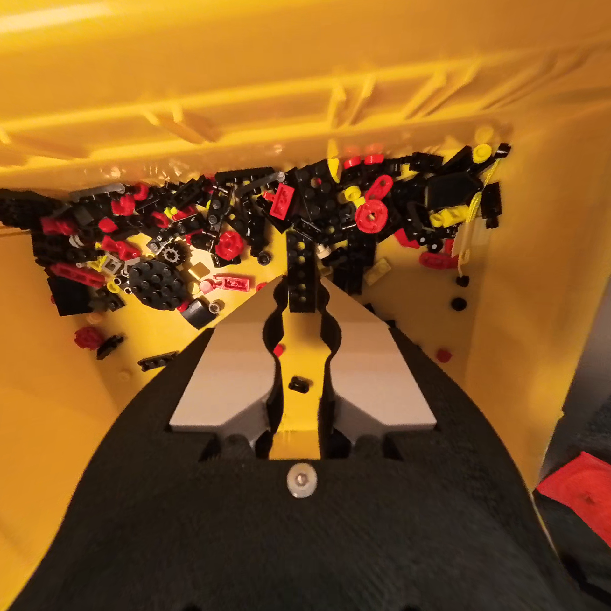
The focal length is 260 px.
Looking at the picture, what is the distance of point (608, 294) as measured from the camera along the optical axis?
15.7 centimetres

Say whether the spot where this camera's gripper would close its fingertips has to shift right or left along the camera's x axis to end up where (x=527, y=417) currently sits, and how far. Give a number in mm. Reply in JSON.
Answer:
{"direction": "right", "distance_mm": 116}

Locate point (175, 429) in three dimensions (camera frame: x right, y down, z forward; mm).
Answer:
(-32, 30, 63)

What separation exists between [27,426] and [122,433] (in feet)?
0.471

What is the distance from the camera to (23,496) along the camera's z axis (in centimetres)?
14.0

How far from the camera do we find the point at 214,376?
0.076 meters

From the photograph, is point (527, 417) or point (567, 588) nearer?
point (567, 588)

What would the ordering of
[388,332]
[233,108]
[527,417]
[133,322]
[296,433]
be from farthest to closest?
1. [296,433]
2. [133,322]
3. [527,417]
4. [388,332]
5. [233,108]

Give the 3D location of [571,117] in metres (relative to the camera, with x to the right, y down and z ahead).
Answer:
(0.099, -0.070, 0.095)

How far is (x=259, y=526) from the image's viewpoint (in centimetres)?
4.4

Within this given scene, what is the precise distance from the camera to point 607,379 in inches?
7.05

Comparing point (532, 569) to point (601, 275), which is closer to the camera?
point (532, 569)

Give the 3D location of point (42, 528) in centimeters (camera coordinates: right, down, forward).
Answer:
(-15.2, 12.9, 14.8)

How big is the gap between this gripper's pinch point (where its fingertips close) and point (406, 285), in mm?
62

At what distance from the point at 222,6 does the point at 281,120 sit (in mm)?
41

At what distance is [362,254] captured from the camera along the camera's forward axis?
0.143 m

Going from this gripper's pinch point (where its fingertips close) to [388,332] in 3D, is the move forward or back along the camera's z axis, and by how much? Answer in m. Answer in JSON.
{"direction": "back", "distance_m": 0.058}

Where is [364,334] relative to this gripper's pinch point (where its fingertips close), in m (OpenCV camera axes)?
(0.021, 0.026, -0.059)

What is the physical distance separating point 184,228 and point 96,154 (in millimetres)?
53

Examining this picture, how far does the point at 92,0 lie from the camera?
35mm

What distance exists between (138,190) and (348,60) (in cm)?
12.1

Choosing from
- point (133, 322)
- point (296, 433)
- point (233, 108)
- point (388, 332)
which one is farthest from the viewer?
point (296, 433)

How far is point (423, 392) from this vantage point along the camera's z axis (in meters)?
0.072

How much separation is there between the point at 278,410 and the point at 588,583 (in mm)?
2452

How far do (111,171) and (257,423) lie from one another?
109 millimetres

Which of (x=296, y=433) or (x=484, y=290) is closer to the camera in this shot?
(x=484, y=290)

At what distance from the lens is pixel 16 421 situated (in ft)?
0.456
